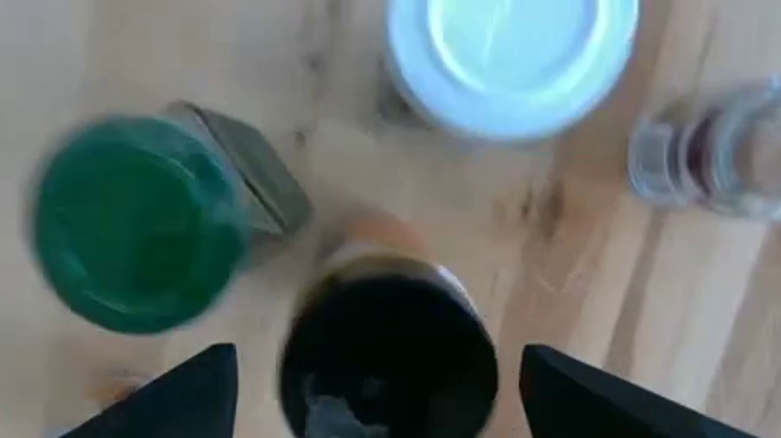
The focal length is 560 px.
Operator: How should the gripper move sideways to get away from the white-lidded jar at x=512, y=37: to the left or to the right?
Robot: left
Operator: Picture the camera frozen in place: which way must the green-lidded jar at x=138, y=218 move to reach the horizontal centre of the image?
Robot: right
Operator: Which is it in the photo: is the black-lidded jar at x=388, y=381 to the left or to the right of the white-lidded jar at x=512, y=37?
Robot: left
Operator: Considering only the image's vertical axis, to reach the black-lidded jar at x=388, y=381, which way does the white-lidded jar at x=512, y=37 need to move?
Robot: down
